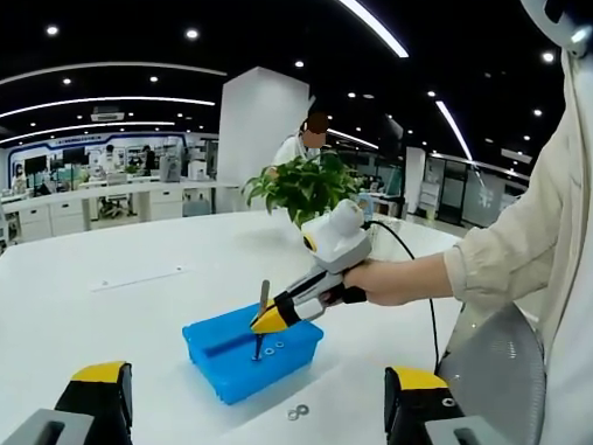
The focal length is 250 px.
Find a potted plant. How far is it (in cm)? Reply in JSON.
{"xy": [308, 187], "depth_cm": 72.5}
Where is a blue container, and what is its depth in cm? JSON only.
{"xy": [220, 341], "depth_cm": 35.1}
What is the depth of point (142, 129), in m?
5.046
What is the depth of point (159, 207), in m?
2.614
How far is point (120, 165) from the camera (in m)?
4.850
